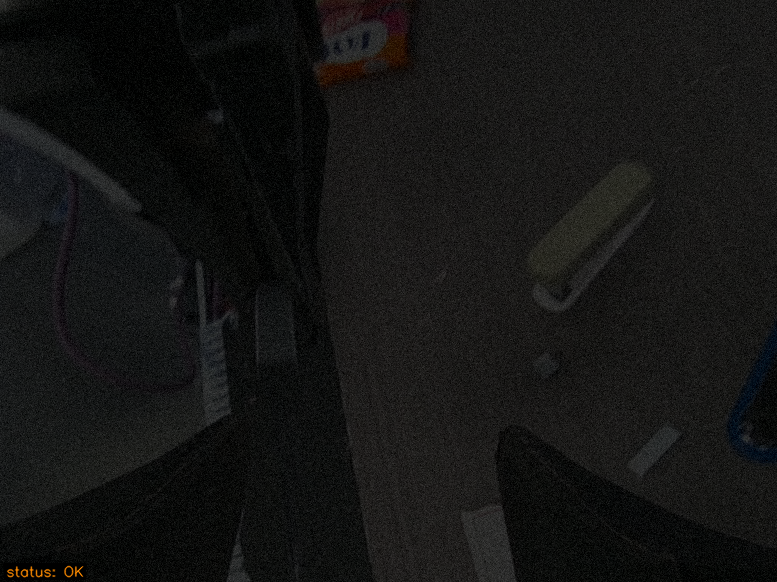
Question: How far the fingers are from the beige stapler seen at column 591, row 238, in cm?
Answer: 26.8

